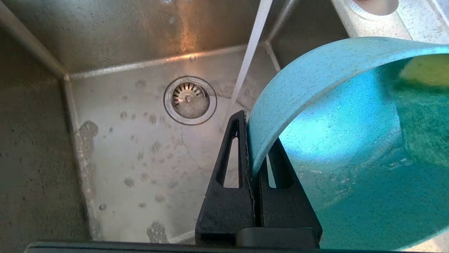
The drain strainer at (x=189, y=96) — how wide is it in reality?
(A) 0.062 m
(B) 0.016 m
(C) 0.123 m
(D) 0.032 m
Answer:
(C)
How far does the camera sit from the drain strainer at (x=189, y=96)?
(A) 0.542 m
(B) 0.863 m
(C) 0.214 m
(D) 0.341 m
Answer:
(A)
